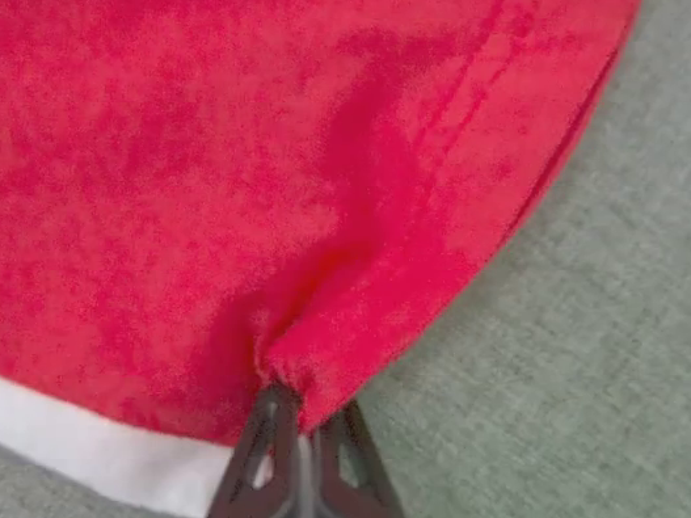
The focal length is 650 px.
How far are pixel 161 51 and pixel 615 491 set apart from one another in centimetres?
9.9

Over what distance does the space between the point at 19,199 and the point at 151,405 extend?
0.037 metres

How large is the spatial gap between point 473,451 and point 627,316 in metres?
0.033

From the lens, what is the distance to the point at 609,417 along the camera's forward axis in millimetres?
105

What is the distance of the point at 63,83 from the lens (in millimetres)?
97

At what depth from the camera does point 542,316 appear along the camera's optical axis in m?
0.105

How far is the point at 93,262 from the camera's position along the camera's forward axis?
0.096 metres

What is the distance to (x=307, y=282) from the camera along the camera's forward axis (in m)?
0.097

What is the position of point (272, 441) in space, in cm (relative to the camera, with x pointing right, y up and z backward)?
(-1.0, -2.5, -8.6)

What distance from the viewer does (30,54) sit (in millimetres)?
97

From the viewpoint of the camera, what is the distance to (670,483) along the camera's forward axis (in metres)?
0.105

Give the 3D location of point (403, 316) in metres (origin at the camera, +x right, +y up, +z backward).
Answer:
(0.008, -0.009, -0.095)

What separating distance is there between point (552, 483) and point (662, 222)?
0.046m

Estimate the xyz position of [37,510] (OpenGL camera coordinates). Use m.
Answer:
(-0.050, -0.041, -0.098)

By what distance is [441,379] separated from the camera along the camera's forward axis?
0.103 metres

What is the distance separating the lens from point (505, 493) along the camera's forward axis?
10.2 cm

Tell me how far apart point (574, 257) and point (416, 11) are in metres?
0.046
